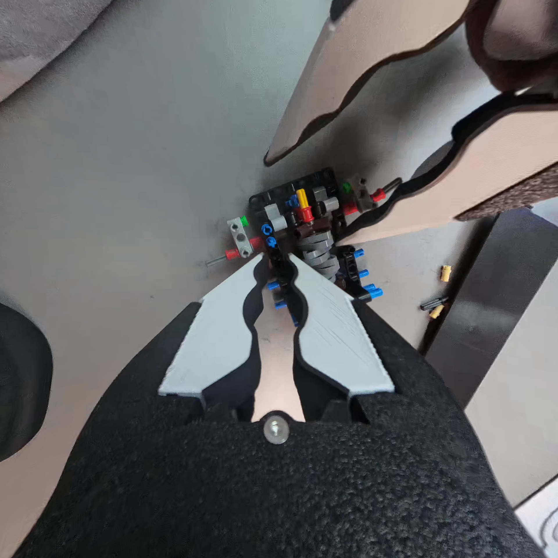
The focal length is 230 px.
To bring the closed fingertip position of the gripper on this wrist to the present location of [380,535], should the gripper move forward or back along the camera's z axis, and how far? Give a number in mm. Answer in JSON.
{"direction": "back", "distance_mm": 114}

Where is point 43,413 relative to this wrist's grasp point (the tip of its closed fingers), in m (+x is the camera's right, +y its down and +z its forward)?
(-0.170, 0.112, 0.016)

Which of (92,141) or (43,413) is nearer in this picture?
(92,141)

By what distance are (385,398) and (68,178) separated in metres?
0.19

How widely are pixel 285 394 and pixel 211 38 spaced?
24.2 cm

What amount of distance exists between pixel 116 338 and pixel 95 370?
3.0 centimetres

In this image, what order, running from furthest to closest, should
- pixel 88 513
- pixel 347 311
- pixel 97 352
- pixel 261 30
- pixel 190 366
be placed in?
pixel 97 352 → pixel 261 30 → pixel 347 311 → pixel 190 366 → pixel 88 513

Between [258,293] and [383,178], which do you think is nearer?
[258,293]

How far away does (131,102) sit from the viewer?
0.431 feet

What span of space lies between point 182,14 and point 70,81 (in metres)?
0.07

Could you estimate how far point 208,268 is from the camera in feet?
0.53

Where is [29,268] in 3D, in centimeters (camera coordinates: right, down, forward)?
(-15.6, -0.7, 14.6)

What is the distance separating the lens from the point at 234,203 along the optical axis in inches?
6.00

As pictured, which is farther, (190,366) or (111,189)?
(111,189)

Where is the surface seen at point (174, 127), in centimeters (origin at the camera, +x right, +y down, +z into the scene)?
(-6.1, -8.9, 13.7)

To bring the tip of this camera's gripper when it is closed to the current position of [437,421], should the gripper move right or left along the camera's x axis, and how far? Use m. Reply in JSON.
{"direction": "right", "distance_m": 0.038}

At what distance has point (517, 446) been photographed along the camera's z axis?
249 millimetres

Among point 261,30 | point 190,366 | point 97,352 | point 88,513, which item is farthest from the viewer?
point 97,352

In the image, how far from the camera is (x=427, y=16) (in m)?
0.07

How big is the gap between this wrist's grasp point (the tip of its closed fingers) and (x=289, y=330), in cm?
6.2

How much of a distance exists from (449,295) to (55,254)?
283mm

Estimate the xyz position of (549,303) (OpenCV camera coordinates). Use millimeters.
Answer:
(237, 21, 206)

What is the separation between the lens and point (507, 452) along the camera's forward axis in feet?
0.82

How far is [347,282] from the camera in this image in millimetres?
153

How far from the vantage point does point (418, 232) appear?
174 mm

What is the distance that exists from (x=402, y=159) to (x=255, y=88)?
0.341 feet

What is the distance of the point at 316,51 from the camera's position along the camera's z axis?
0.09 meters
